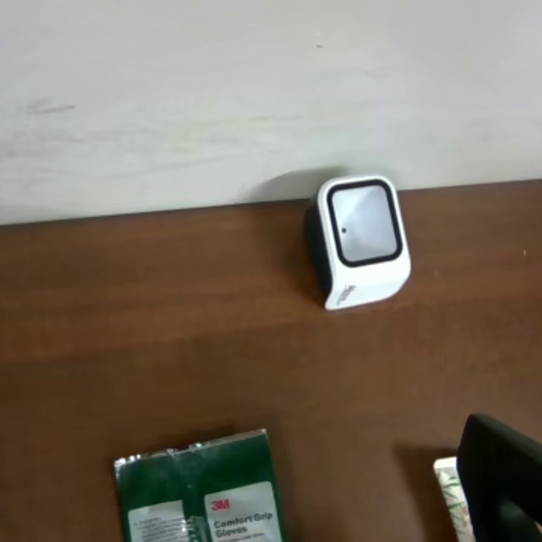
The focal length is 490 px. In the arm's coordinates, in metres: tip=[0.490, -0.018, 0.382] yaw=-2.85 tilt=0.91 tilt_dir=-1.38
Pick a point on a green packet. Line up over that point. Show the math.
Green packet: pixel (197, 491)
Going straight down, the gripper lands at: (169, 493)
Gap right in the picture ~ 0.025 m
Gap up in the picture ~ 0.001 m
Picture right, in the arm's axes = (cos(yaw), sin(yaw)) = (cos(-2.85), sin(-2.85)) = (-0.958, -0.287)
Picture up, in the arm's axes = (-sin(yaw), cos(yaw)) = (0.287, -0.958)
Move = gap right * picture right + gap up * picture up = 0.025 * (-0.958, -0.287) + 0.001 * (0.287, -0.958) = (-0.024, -0.008) m
Goal = tip + move = (0.490, -0.018) + (-0.024, -0.008) = (0.466, -0.026) m
Length of the move = sqrt((-0.024)**2 + (-0.008)**2) = 0.025 m
Lined up before moving (within 0.02 m)? 0.025 >= 0.02, so no
